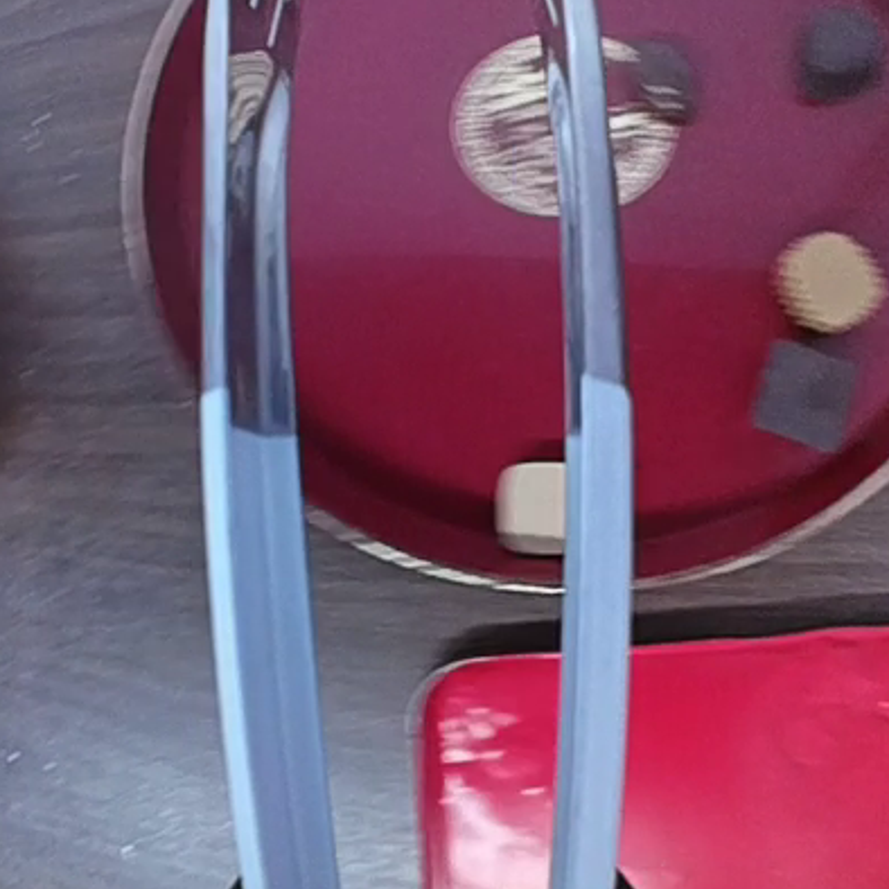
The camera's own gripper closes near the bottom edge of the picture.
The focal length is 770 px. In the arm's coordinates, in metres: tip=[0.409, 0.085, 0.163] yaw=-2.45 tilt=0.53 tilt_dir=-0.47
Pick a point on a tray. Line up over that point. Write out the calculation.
Tray: at (364, 269)
Going straight down, the gripper lands at: (537, 668)
Gap right in the image ≈ -0.054 m
Gap up in the image ≈ 0.131 m
Image right, in the arm's axes = (cos(yaw), sin(yaw)) = (cos(-2.45), sin(-2.45)) = (-0.770, -0.638)
Image up, in the arm's axes = (-sin(yaw), cos(yaw)) = (0.638, -0.770)
Move = gap right · image right + gap up · image up = -0.054 · (-0.770, -0.638) + 0.131 · (0.638, -0.770) = (0.125, -0.066) m
New position = tip + move = (0.409, 0.085) + (0.125, -0.066) = (0.534, 0.019) m
Length of the move = √(0.125² + (-0.066)²) = 0.141 m
Lined up before the move (within 0.02 m)? 0.141 ≥ 0.02, so no
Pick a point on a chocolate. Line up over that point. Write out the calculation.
Chocolate: at (804, 393)
Going straight down, the gripper lands at: (537, 668)
Gap right in the image ≈ 0.083 m
Gap up in the image ≈ 0.081 m
Image right, in the arm's axes = (cos(yaw), sin(yaw)) = (cos(-2.45), sin(-2.45)) = (-0.770, -0.638)
Image up, in the arm's axes = (-sin(yaw), cos(yaw)) = (0.638, -0.770)
Move = gap right · image right + gap up · image up = 0.083 · (-0.770, -0.638) + 0.081 · (0.638, -0.770) = (-0.012, -0.115) m
New position = tip + move = (0.409, 0.085) + (-0.012, -0.115) = (0.397, -0.030) m
Length of the move = √((-0.012)² + (-0.115)²) = 0.116 m
Lined up before the move (within 0.02 m)? 0.116 ≥ 0.02, so no
